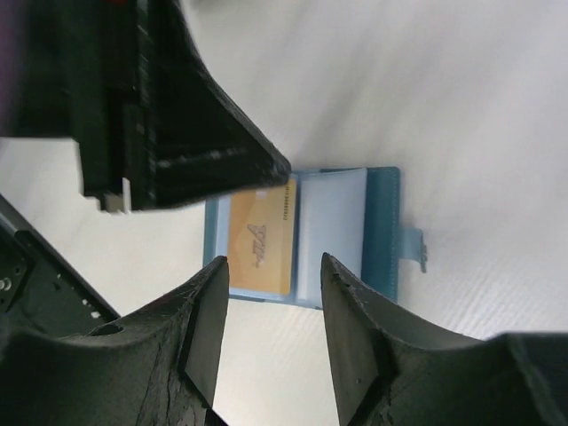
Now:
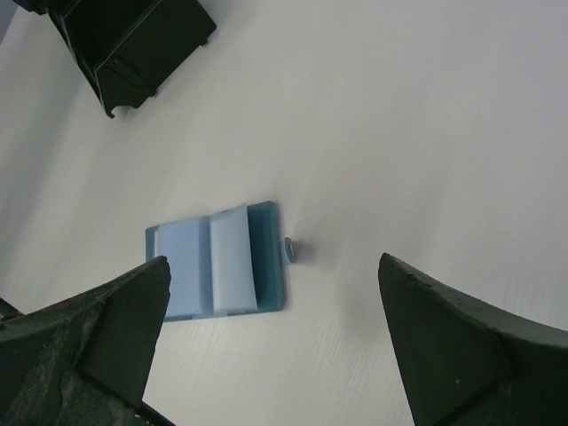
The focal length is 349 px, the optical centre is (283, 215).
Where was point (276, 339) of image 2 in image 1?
hidden
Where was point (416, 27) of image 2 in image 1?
out of view
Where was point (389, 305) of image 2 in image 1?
on the gripper
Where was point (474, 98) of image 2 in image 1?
out of view
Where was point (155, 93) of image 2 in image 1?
out of view
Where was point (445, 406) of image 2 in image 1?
on the gripper
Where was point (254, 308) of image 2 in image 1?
hidden
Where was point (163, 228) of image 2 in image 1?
hidden
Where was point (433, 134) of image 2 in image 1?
out of view
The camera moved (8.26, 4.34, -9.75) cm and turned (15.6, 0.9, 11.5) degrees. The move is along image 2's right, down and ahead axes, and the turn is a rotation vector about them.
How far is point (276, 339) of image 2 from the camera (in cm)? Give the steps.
In image 1: hidden, so can't triangulate
Depth by eye ≈ 31.1 cm
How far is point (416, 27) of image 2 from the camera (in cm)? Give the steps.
In image 1: out of view, so can't triangulate
Depth by eye ≈ 32.9 cm
